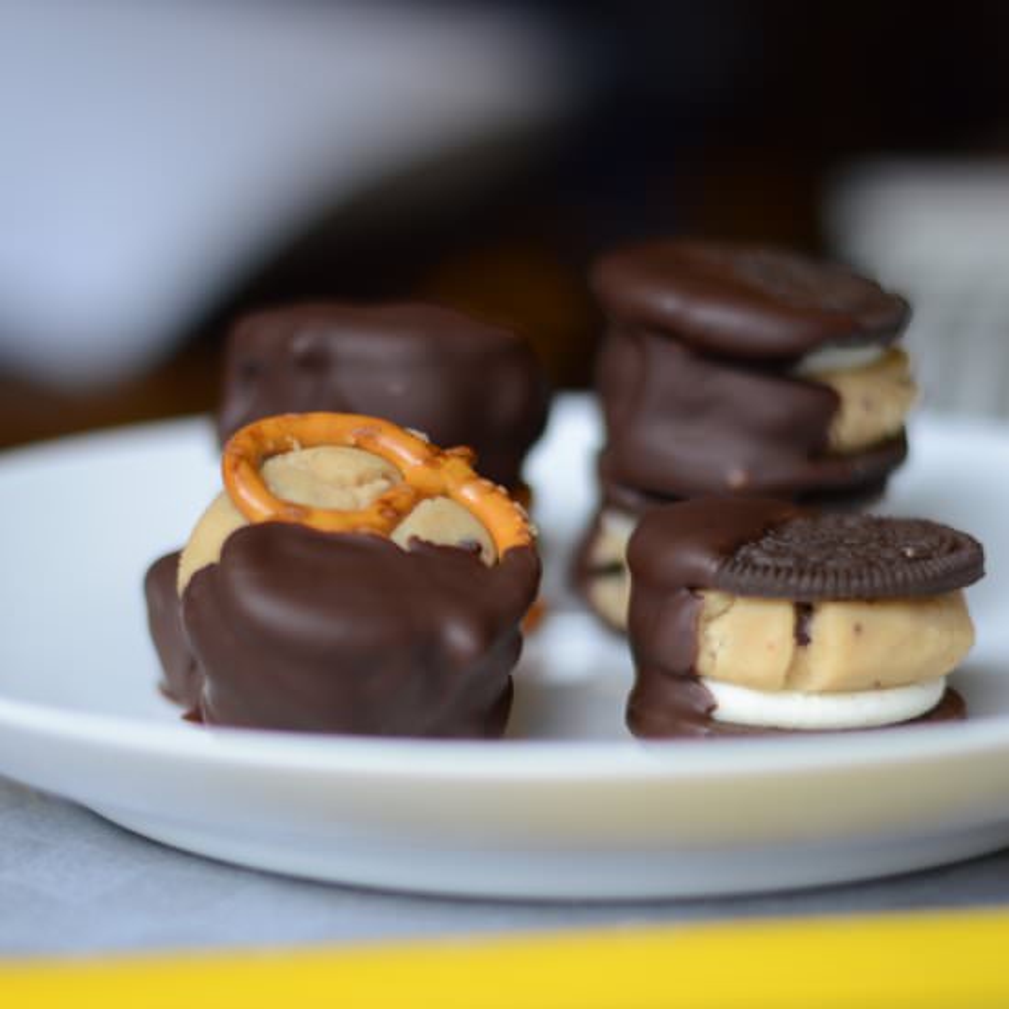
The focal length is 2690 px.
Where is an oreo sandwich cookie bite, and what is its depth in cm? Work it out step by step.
Pixel: (740, 388)
Edge pixels: (578, 553), (894, 296)
Size in the image = sqrt((894 - 578)^2 + (553 - 296)^2) = 407 px
Real size: about 6.1 cm
Distance = focal length * real size / size in the image = 2690 * 6.1 / 407 = 40.3 cm
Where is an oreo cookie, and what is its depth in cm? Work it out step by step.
Pixel: (800, 553)
Edge pixels: (632, 542), (984, 564)
Size in the image = sqrt((984 - 632)^2 + (564 - 542)^2) = 353 px
Real size: about 4.6 cm
Distance = focal length * real size / size in the image = 2690 * 4.6 / 353 = 35.1 cm
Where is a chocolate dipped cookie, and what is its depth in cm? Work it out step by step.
Pixel: (347, 586)
Edge pixels: (149, 589), (538, 582)
Size in the image = sqrt((538 - 149)^2 + (589 - 582)^2) = 389 px
Real size: about 4.8 cm
Distance = focal length * real size / size in the image = 2690 * 4.8 / 389 = 33.2 cm
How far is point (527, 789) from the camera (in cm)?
29.9
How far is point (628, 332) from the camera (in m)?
0.414
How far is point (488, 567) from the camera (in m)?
0.340
